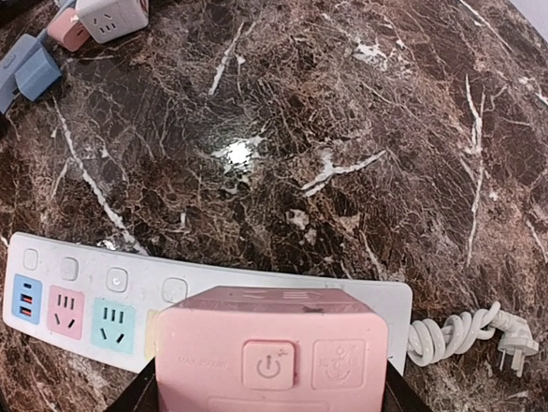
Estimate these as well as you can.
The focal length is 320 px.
Question: please estimate depth for the strip @ <90, 296>
Answer: 18.5 centimeters

Question: How far would I have to move to get from the cube @ <271, 362> to the strip @ <90, 296> in a straight line?
Answer: 17.0 centimeters

Question: What is the distance between the camera and pixel <526, 75>?
Answer: 24.1 centimeters

Question: Camera-to-cube @ <271, 362> range?
Answer: 6.9 centimeters

Question: pixel <178, 333> or pixel <519, 317> nearer to camera
Answer: pixel <178, 333>

Question: Need depth of pixel <472, 118> from the camera.
Answer: 23.2 centimeters

Question: Find the distance between pixel <13, 139> and the camera.
Answer: 25.3 centimeters

Question: Pixel <21, 380> is less than 12 centimeters from camera, true? (yes/no)
Answer: no

